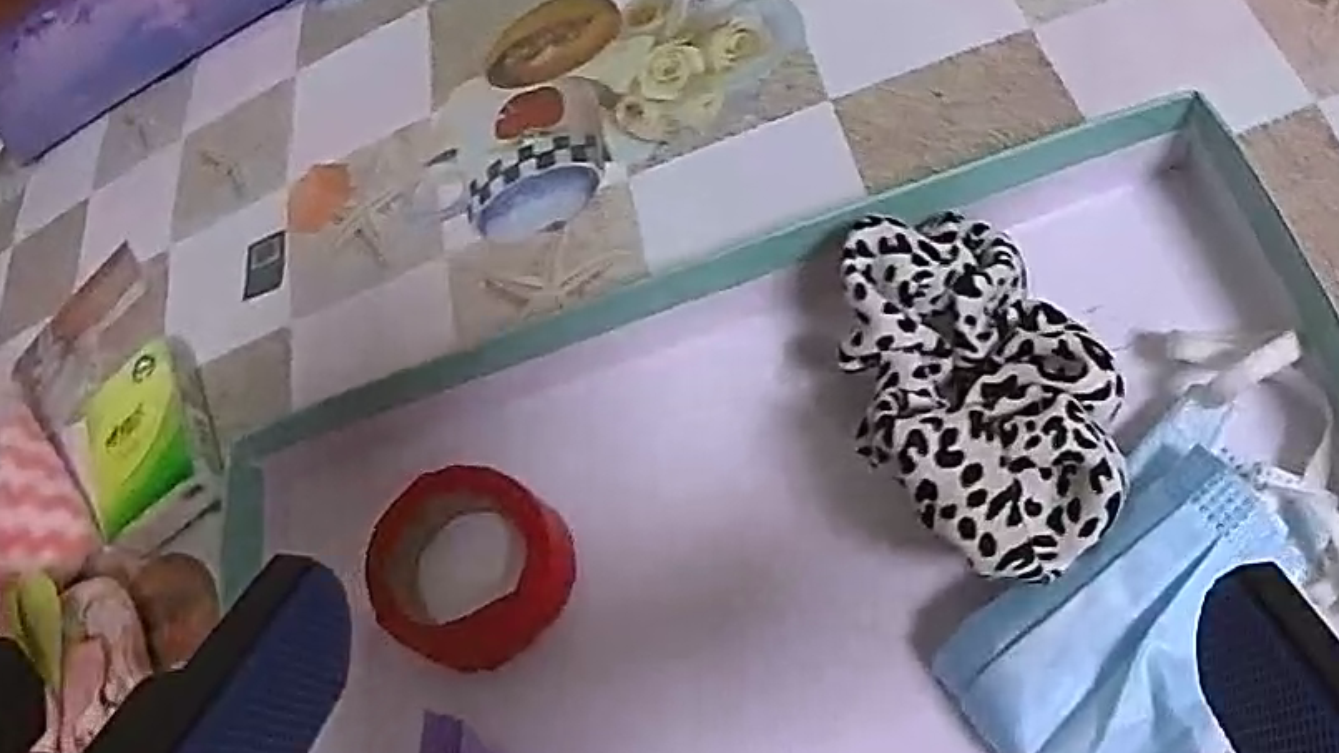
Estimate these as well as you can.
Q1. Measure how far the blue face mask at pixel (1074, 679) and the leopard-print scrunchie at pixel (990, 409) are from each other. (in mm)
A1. Approximately 62 mm

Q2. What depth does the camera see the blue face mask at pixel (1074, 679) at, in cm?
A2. Approximately 19.4 cm

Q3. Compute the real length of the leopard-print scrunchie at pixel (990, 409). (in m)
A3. Approximately 0.088 m

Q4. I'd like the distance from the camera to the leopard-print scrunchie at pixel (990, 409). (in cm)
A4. Approximately 21.9 cm

